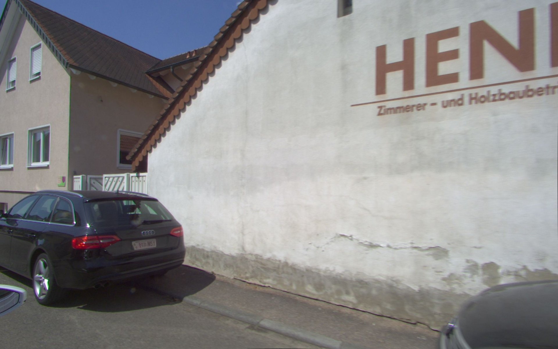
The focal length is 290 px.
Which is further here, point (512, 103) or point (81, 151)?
point (81, 151)

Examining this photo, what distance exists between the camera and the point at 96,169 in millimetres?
10035

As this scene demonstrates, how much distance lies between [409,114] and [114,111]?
34.8 feet

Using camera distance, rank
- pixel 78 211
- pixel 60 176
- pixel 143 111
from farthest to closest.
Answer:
pixel 143 111 → pixel 60 176 → pixel 78 211

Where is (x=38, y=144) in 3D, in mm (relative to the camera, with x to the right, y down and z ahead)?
(-9382, -1306, 11113)

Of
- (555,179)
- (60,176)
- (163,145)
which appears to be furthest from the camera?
(60,176)

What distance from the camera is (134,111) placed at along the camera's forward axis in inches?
442

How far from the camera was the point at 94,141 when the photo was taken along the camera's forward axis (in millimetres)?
9971

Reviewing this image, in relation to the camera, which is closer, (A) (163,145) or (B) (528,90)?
(B) (528,90)

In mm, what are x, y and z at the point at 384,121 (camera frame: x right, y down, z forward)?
(1284, -685, 3477)

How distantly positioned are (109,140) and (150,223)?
7.89m

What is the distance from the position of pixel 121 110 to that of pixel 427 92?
10.9 m

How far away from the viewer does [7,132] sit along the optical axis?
39.7 ft

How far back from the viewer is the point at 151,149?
20.4 ft

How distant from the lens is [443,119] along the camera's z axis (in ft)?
10.3

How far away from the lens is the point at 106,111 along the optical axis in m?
10.3

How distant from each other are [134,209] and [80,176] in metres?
5.50

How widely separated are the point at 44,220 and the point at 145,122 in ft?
27.7

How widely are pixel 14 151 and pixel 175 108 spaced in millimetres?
11311

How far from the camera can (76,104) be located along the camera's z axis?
949cm

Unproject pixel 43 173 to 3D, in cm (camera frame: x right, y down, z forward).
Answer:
(-844, -21, 1022)

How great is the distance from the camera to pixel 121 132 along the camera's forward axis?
10834 mm

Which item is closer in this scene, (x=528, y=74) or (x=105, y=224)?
(x=528, y=74)
